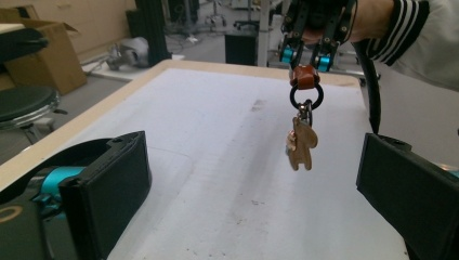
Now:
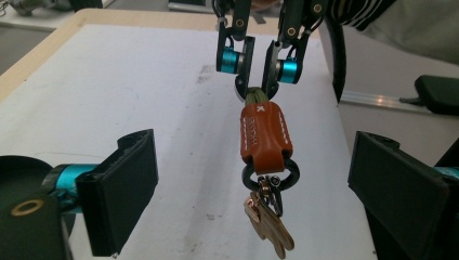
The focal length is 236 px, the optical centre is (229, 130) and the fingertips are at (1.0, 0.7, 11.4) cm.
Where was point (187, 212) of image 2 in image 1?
[236, 197]
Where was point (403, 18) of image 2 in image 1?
[421, 55]
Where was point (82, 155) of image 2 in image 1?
[160, 149]
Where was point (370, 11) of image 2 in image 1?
[394, 48]
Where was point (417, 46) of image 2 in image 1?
[438, 77]
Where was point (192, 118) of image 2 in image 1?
[244, 134]
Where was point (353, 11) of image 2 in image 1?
[380, 48]
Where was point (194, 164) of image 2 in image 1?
[244, 164]
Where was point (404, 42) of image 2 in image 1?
[427, 75]
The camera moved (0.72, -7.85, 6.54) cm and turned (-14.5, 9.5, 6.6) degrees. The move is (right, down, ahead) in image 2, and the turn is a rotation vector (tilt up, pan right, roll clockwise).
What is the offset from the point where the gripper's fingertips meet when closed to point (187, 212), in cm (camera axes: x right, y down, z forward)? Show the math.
In image 1: (236, 197)
Lens distortion: small
Corrected for the turn = (236, 197) rotated by (14.5, -9.5, -6.6) degrees = (201, 137)
Shift in y = 137 - 212 = -75 px
Pixels from centre = 137 - 130 = 7 px
Depth = (focal length * move down - pixels from centre * move ahead) / shift = (236 * (-7.85) - 7 * 6.54) / (-75) = (-1852.6 - 45.78) / (-75) = -1898.38 / (-75) = 25.3 cm
Right of the camera = (x - centre x) * depth / focal length = (187 - 229) * 25.3 / 236 = -4.5 cm
Down from the camera = (y - centre y) * depth / focal length = (212 - 130) * 25.3 / 236 = 8.8 cm
Offset = (right, down, depth) - fingertips = (-4.5, 8.8, 25.3) - (1.0, 0.7, 11.4) = (-5.5, 8.1, 13.9) cm
Is that point where the fingertips would close? no
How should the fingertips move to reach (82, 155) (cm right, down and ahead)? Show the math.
In image 1: (160, 149)
Lens distortion: small
Corrected for the turn = (160, 149) rotated by (14.5, -9.5, -6.6) degrees = (113, 99)
Shift in y = 99 - 155 = -56 px
Pixels from centre = 99 - 130 = -31 px
Depth = (focal length * move down - pixels from centre * move ahead) / shift = (236 * (-7.85) - (-31) * 6.54) / (-56) = (-1852.6 - (-202.74)) / (-56) = -1649.86 / (-56) = 29.5 cm
Right of the camera ≈ -18.6 cm
Down from the camera ≈ 3.2 cm
Offset = (right, down, depth) - fingertips = (-18.6, 3.2, 29.5) - (1.0, 0.7, 11.4) = (-19.6, 2.5, 18.1) cm
Is that point where the fingertips would close? no
